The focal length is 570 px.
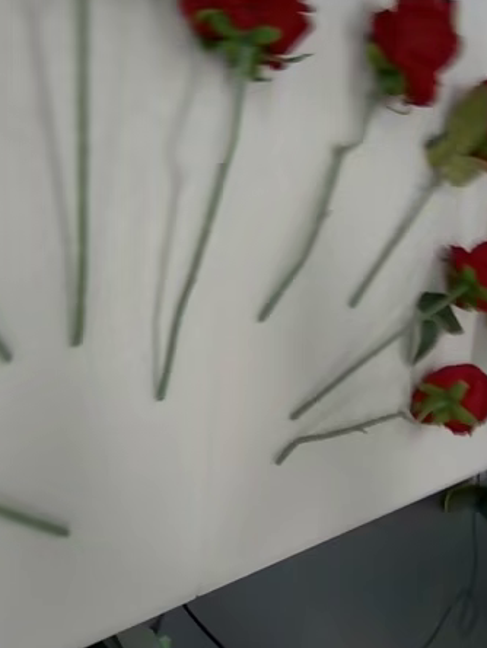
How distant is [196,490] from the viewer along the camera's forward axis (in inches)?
18.00

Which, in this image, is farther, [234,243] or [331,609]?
[331,609]

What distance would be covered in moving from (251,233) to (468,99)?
0.31m

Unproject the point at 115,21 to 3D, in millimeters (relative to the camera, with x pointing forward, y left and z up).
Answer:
(359, 77, 182)

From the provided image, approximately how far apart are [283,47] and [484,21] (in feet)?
1.28

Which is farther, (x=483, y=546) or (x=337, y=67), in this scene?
(x=483, y=546)

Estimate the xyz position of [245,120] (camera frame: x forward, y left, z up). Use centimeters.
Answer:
(43.8, -0.2, 15.1)

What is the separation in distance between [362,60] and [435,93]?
70 millimetres

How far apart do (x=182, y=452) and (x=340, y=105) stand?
1.064 feet

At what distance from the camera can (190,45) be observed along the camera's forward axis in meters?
0.40

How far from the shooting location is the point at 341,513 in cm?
60.9

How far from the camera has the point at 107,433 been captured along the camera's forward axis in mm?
392

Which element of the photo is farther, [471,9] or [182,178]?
[471,9]

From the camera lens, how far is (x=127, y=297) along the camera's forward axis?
1.277 ft

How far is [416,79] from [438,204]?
0.580ft

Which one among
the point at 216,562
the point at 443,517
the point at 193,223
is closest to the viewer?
the point at 193,223

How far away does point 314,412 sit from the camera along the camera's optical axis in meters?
0.55

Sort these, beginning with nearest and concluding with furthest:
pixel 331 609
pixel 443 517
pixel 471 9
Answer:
1. pixel 471 9
2. pixel 331 609
3. pixel 443 517

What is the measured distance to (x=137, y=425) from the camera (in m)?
0.41

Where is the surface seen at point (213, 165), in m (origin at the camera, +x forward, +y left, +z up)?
(0.424, 0.022, 0.114)

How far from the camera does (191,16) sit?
1.232 feet

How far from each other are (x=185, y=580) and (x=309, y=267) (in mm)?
291

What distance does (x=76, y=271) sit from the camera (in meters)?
0.36
